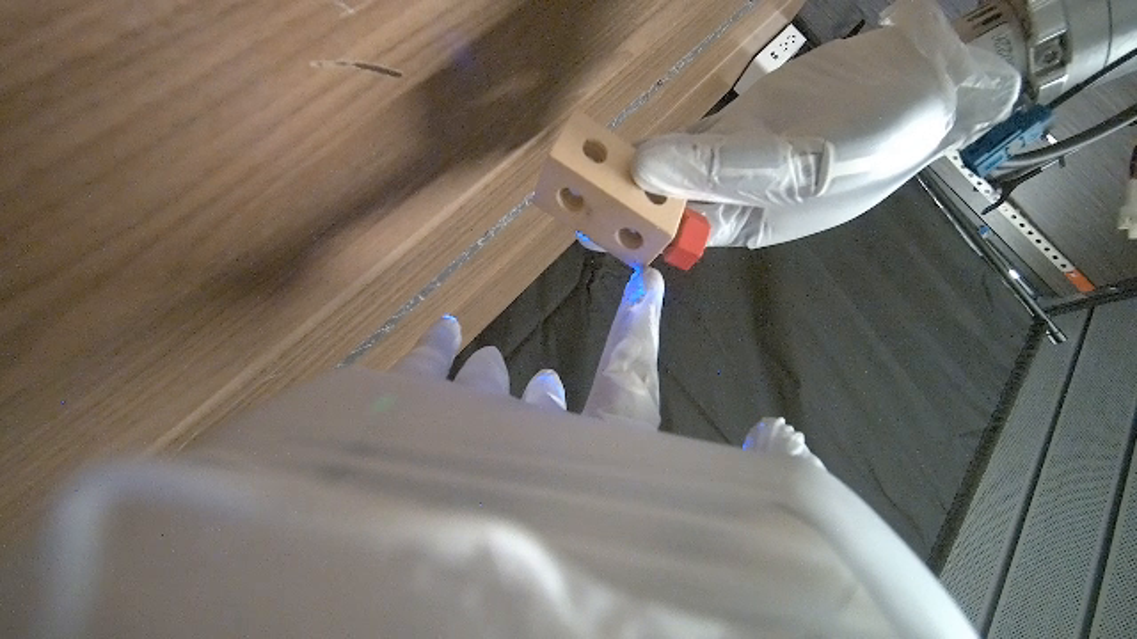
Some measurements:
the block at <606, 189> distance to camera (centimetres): 16
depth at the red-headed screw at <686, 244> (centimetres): 17
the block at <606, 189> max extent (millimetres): 57
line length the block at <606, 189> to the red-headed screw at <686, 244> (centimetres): 4
